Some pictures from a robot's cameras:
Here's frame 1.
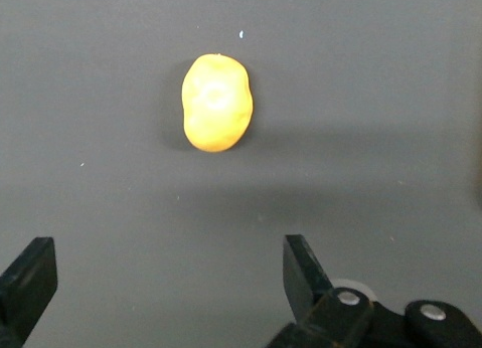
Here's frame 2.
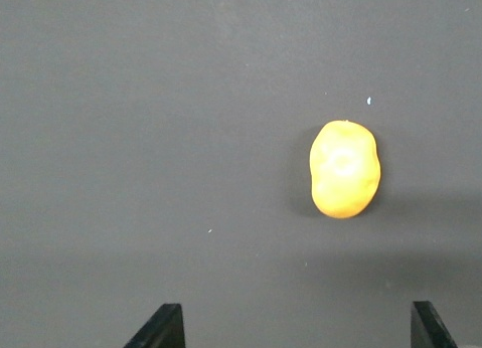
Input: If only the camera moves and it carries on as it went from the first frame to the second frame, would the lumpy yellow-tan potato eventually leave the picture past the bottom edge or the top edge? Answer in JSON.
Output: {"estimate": "the bottom edge"}
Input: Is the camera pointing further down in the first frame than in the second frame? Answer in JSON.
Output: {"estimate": "yes"}
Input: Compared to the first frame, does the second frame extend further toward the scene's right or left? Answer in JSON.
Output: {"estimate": "left"}
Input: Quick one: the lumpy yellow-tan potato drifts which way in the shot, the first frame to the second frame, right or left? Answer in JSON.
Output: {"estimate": "right"}
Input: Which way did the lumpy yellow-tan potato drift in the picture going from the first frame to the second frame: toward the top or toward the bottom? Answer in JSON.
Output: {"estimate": "toward the bottom"}
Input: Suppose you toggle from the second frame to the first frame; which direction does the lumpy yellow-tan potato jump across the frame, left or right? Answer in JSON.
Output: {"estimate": "left"}
